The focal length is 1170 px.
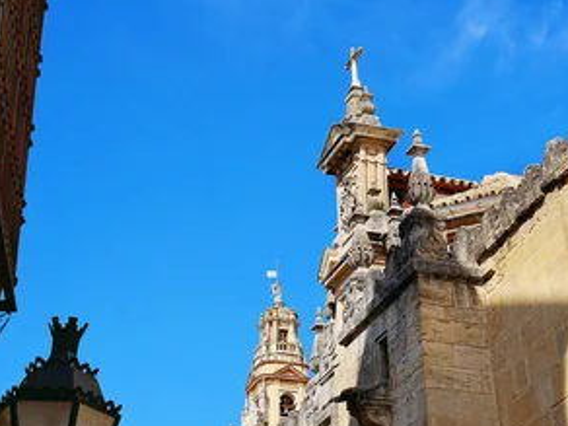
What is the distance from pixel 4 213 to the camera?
17.1 feet

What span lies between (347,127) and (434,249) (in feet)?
67.3

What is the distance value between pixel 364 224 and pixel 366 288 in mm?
18274

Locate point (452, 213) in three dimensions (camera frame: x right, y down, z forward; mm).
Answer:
(4215, 0, 29161)

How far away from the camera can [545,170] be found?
9278mm

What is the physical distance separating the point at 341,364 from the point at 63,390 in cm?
798

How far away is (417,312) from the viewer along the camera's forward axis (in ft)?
31.5

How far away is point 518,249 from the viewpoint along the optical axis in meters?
9.57

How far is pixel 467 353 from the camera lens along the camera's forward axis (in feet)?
31.6

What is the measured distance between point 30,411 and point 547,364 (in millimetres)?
6219

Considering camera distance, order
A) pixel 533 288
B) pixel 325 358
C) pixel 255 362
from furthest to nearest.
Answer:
pixel 255 362 → pixel 325 358 → pixel 533 288

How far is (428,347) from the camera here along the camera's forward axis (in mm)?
9454

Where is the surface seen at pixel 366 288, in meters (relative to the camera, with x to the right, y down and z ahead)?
(0.77, 0.71, 10.86)

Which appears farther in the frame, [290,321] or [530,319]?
[290,321]

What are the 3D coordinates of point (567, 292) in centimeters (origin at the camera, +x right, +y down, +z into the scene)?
(215, 61, 879)

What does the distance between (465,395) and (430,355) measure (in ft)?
1.44

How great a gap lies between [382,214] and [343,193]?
5.99ft

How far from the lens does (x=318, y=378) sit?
66.1ft

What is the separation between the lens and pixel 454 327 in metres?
9.67

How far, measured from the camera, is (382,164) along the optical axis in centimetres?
3029

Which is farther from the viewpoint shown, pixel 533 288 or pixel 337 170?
pixel 337 170

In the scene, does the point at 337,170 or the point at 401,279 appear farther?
the point at 337,170

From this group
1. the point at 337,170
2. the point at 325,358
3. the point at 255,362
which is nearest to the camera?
the point at 325,358
